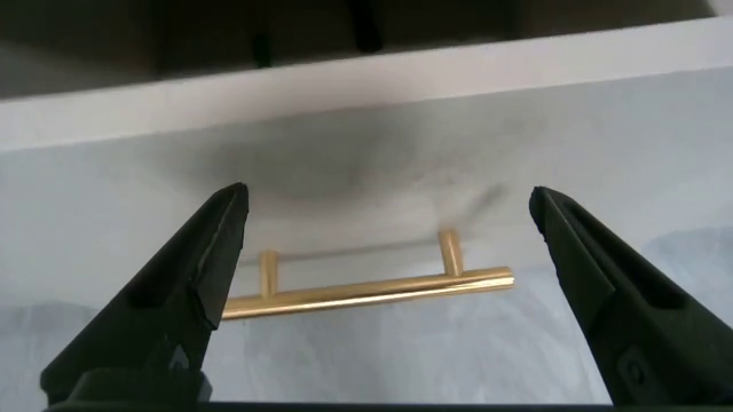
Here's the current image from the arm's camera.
<question>For this image, determine the depth of the spot at pixel (x=265, y=390).</question>
<answer>about 612 mm</answer>
<question>Where along the depth axis is the spot at pixel (x=582, y=382), counting from the camera?</question>
<answer>about 572 mm</answer>
<question>How far is the spot at pixel (x=562, y=323) from where the picture was taken?</question>
<answer>about 608 mm</answer>
<question>Estimate the distance between the camera and the spot at pixel (x=362, y=358).</question>
<answer>about 618 mm</answer>
<question>what's the real distance the spot at pixel (x=551, y=327) to the spot at pixel (x=265, y=390)</question>
<answer>about 477 mm</answer>
<question>Looking at this photo, what's the depth of the spot at pixel (x=265, y=331)?</question>
<answer>about 653 mm</answer>
